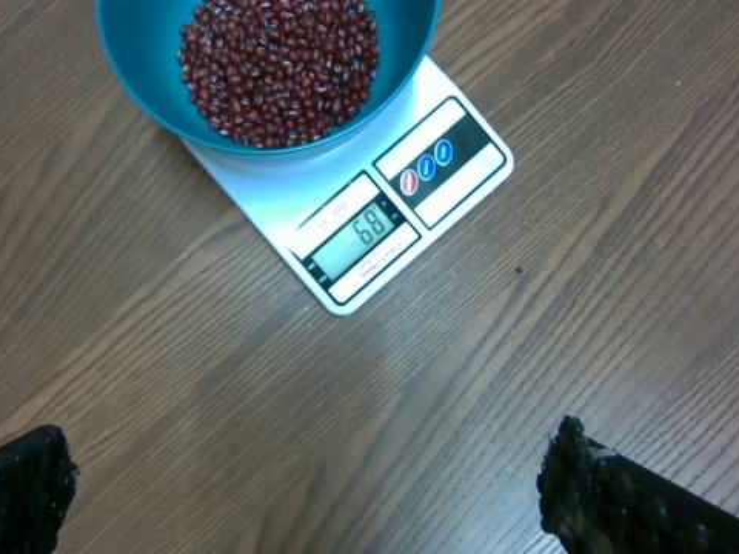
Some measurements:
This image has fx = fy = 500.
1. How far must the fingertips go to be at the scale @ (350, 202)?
About 0.233 meters.
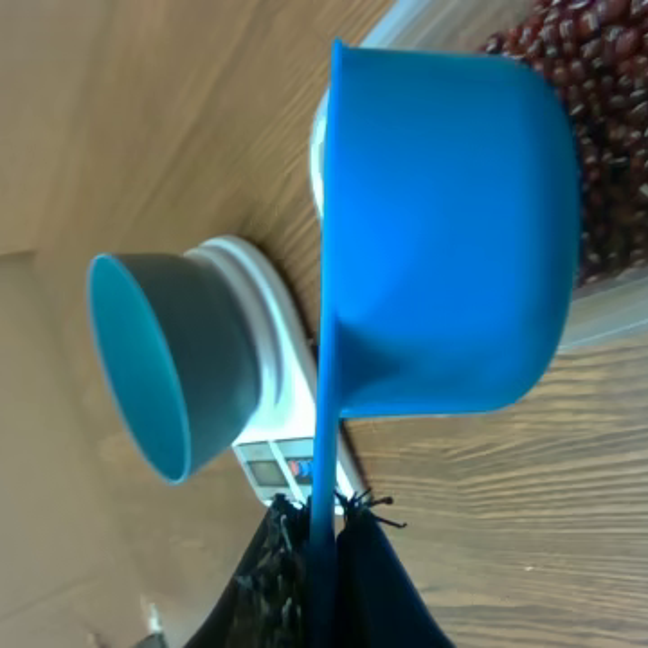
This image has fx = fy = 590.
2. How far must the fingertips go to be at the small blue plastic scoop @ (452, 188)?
About 0.061 meters.
